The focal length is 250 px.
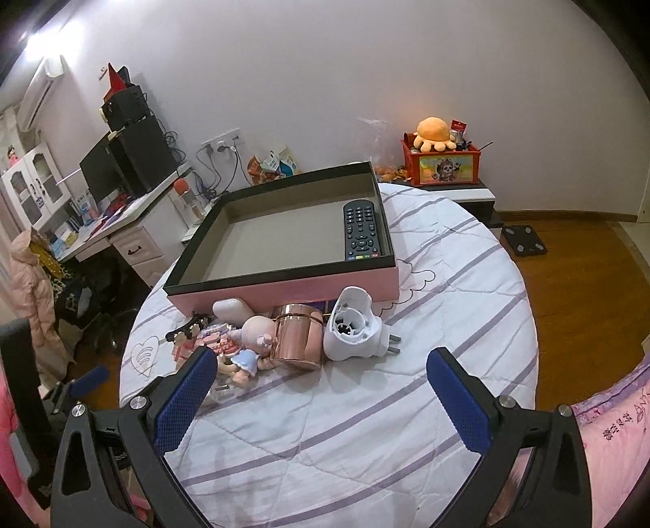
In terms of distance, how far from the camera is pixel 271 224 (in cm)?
41.0

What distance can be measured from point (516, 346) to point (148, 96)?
5.612ft

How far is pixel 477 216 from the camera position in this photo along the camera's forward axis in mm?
904

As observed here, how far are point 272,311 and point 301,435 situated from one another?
0.137 metres

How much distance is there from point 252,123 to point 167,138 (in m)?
0.546

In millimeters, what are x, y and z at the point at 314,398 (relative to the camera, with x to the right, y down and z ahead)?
(-5, 105, 201)

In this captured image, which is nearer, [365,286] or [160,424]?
[160,424]

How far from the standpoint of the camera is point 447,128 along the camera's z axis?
0.821 meters

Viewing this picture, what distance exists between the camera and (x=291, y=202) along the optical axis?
0.432 m

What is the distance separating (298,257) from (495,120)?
1290mm

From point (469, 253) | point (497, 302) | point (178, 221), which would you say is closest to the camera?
point (497, 302)

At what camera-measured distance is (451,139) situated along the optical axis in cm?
86.5

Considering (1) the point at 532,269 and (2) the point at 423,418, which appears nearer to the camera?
(2) the point at 423,418

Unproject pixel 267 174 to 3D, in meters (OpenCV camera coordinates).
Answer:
(-0.258, -0.506, 1.127)

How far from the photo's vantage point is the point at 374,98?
0.902 m

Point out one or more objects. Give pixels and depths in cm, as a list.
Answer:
- copper cup (299, 339): 21.0 cm
- striped bedcover (366, 427): 17.2 cm

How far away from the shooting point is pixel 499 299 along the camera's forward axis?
0.212 meters

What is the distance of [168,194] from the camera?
1.043 m
